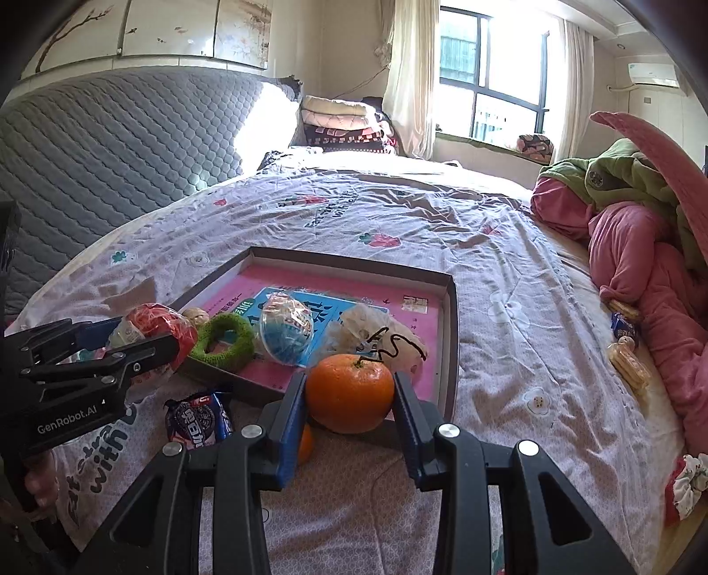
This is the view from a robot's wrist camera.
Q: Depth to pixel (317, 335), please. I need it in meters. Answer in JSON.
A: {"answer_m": 0.278}
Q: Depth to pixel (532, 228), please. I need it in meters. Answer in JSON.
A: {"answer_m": 0.579}
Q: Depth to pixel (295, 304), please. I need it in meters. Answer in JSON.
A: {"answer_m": 0.235}
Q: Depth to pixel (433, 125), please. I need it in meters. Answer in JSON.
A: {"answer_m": 2.060}
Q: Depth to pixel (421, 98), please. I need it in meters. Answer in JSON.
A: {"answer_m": 1.886}
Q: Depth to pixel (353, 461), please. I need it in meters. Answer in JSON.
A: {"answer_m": 0.174}
